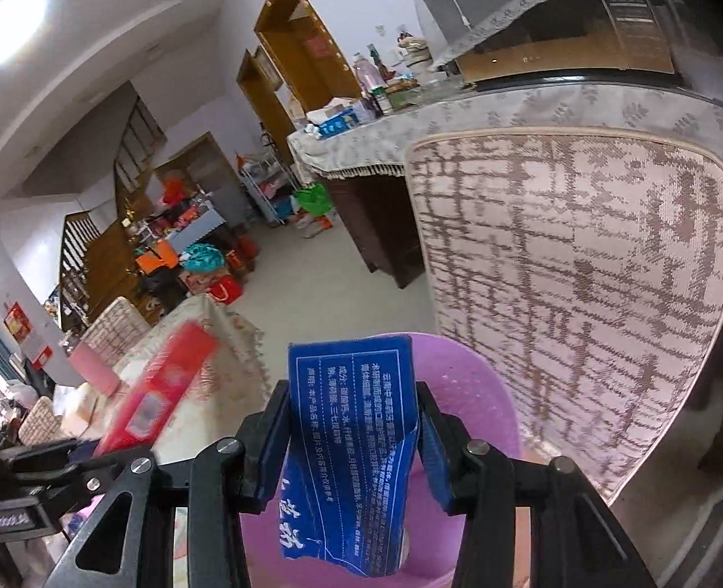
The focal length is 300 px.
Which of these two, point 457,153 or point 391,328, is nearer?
point 457,153

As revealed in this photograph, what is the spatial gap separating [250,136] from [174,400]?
5140mm

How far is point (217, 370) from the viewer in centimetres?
41.5

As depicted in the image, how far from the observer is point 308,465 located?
94mm

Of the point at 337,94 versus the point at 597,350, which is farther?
the point at 337,94

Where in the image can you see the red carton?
(158, 393)

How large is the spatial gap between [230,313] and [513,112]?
2.605ft

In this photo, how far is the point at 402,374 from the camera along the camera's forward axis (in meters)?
0.10

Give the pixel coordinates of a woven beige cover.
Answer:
(576, 290)

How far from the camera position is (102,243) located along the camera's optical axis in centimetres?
305.9

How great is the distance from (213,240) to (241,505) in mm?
3199

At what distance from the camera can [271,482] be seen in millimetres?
69

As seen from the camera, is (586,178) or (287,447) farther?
(586,178)

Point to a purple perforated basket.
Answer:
[478,393]

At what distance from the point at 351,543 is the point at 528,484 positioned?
0.06 m

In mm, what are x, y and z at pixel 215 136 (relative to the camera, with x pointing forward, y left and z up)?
(3995, 2312, 2582)

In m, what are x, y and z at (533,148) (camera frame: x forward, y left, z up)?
(0.225, -0.161, 0.137)

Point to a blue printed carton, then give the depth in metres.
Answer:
(355, 452), 0.093 metres

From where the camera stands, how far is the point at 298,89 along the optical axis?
215.8 centimetres

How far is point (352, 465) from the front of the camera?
0.301 feet

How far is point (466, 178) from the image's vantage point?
31.2 cm
